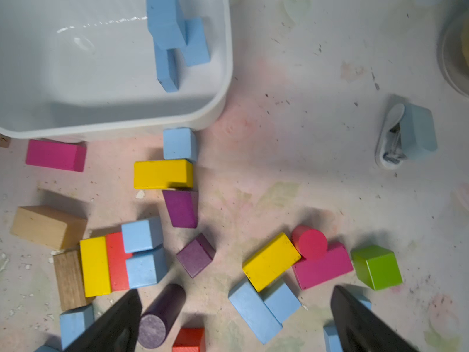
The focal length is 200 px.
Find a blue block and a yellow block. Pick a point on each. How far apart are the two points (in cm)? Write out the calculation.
Blue block: pixel (244, 298), depth: about 21.3 cm
Yellow block: pixel (278, 255), depth: about 21.6 cm
Gap in the image plane: about 5.6 cm
Depth gap = 21.6 - 21.3 = 0.3 cm
Distance = sqrt(gap in the image plane^2 + depth gap^2) = sqrt(5.6^2 + 0.3^2) = 5.6 cm
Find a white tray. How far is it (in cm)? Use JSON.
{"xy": [67, 83], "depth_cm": 25.0}
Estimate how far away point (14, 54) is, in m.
0.215
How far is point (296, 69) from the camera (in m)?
0.243
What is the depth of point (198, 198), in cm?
23.8
